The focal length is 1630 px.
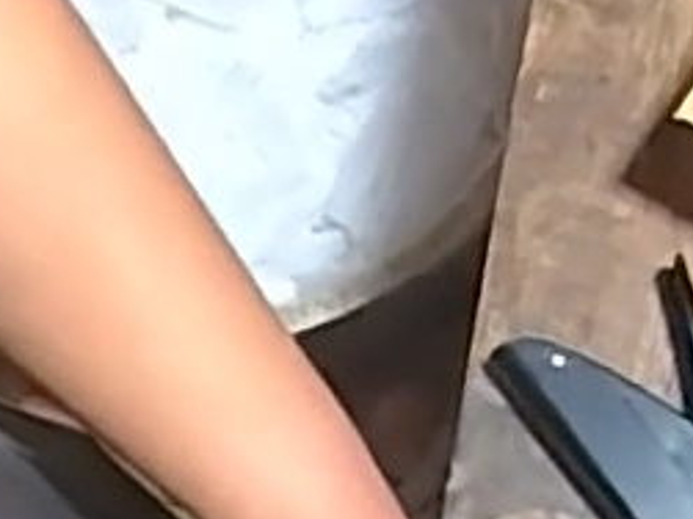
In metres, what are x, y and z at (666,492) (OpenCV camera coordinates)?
(0.106, 0.077, 0.532)

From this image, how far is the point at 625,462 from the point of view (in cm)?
53.9

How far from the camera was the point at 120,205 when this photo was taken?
411 millimetres

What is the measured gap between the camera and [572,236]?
1.928 ft

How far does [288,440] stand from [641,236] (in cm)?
20.9

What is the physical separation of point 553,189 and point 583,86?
0.04 metres

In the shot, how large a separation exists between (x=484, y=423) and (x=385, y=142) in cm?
53.3

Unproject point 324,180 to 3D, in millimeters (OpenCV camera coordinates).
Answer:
(-14, -51, 1072)

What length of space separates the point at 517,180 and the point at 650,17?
8.0cm

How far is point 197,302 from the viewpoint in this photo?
417 millimetres

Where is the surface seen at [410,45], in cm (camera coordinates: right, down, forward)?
(4.3, -14.4, 111.1)

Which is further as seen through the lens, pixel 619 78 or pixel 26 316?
pixel 619 78

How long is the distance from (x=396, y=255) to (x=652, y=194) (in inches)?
18.88

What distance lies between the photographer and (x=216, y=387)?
417mm

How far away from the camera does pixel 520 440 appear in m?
0.57

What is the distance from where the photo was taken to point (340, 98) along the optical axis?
1092mm

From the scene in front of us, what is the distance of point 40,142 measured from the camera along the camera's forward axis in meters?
0.40

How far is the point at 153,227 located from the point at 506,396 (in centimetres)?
19.4

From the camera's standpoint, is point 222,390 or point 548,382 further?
point 548,382

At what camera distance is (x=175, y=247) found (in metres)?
0.42
